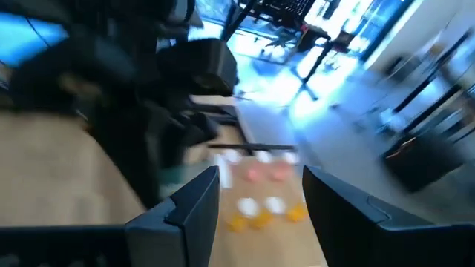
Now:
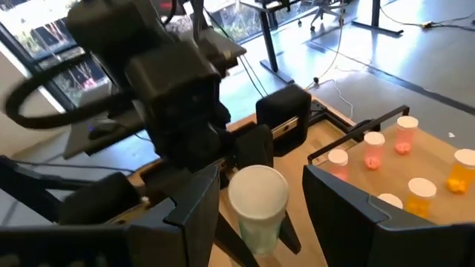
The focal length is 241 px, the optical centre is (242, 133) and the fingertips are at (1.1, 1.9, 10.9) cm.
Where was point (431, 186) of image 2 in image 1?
[281, 206]
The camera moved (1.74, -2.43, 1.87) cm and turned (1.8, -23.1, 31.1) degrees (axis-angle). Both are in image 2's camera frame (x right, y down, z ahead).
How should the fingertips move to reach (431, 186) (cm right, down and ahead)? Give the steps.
Same point in image 1: (281, 206)
Lens distortion: small
Corrected for the turn = (281, 206) rotated by (-1.8, 23.1, -31.1) degrees = (435, 163)
Disparity in y = 163 − 186 = -23 px
Pixels from centre = 163 − 133 = 30 px
Depth = (focal length × move down − pixels from centre × move ahead) ÷ disparity = (241 × (-2.43) − 30 × 1.87) ÷ (-23) = (-585.63 − 56.1) ÷ (-23) = -641.73 ÷ (-23) = 27.9 cm
Right of the camera ≈ 22.2 cm
Down from the camera ≈ 6.2 cm
From the fingertips = (right, down, depth) − fingertips = (22.2, 6.2, 27.9) − (1.1, 1.9, 10.9) = (21.1, 4.3, 17.0) cm
Between the fingers? no
